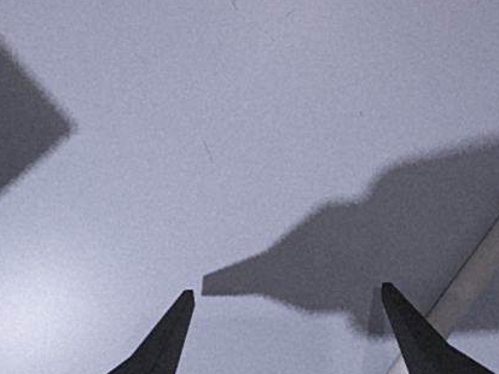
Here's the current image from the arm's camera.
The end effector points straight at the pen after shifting 6 cm right and 0 cm up.
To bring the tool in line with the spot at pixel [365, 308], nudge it right.
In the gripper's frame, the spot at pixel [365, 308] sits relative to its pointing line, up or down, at 1 cm down.
